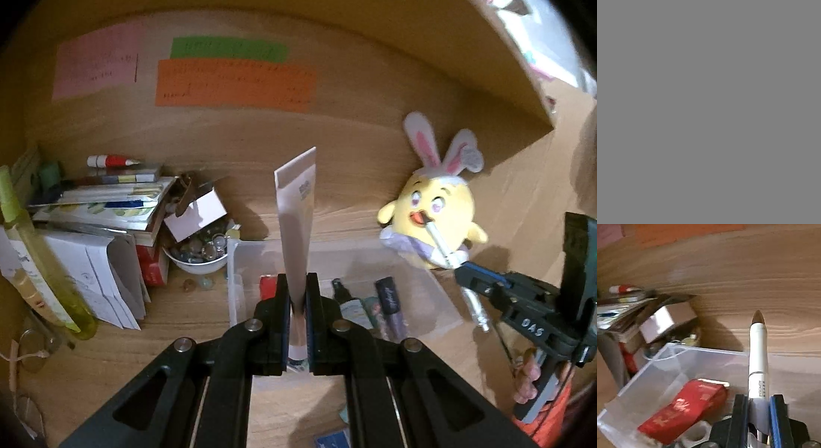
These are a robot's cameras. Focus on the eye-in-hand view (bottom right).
* **depth to the white pen at (758, 389):** 117 mm
* **depth to the point at (818, 394):** 260 mm
* **depth to the point at (646, 296):** 430 mm
* **depth to the point at (716, 287):** 381 mm
* **depth to the point at (663, 310):** 366 mm
* **depth to the point at (688, 434):** 249 mm
